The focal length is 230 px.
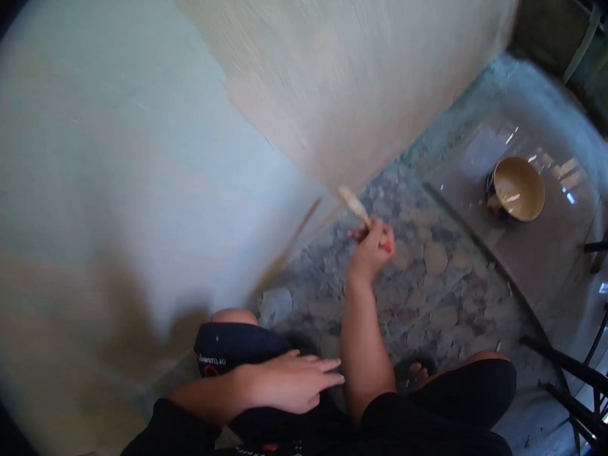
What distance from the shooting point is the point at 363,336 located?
0.360m

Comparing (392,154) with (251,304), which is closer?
(392,154)

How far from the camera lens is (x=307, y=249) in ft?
2.303

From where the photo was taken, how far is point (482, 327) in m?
0.484

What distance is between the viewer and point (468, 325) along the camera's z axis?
506 mm

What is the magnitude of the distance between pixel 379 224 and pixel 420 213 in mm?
286

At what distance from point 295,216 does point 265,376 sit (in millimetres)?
346

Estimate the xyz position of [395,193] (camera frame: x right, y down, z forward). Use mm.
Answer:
(264, -100, 638)

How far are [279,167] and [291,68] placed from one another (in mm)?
150

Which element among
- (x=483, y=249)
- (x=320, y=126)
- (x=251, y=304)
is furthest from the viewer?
(x=251, y=304)

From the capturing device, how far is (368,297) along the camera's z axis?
1.261ft

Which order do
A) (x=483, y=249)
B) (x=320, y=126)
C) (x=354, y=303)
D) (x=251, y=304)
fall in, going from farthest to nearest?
(x=251, y=304), (x=483, y=249), (x=354, y=303), (x=320, y=126)

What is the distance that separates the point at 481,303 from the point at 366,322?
0.425m

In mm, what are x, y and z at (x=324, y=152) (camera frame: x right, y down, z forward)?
(35, -133, 396)

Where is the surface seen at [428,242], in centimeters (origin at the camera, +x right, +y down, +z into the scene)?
(34.5, 4.1, 58.6)

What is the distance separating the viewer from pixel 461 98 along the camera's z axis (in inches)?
22.70

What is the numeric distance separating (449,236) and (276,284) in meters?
0.537

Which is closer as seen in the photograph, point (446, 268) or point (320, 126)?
point (320, 126)

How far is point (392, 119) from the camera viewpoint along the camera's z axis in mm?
470

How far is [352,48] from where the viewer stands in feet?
0.784

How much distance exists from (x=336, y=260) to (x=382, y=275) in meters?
0.141

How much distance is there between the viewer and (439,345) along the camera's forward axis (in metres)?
0.527
